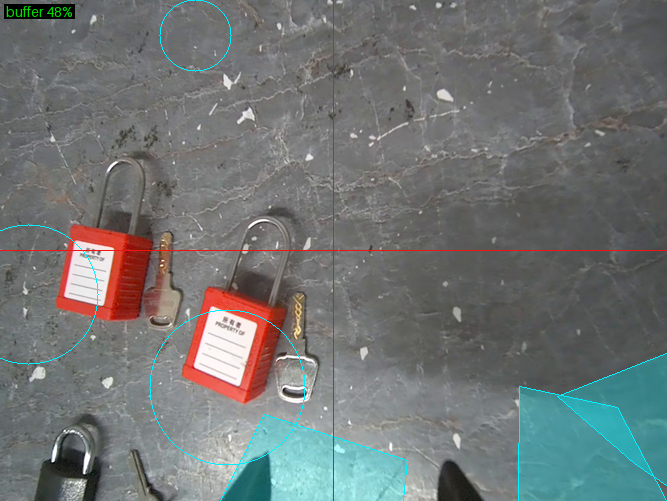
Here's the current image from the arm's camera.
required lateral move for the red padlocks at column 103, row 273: left
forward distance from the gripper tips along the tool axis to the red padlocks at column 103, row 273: 11.3 cm
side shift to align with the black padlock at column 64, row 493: 15.9 cm to the left
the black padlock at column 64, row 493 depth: 19.8 cm
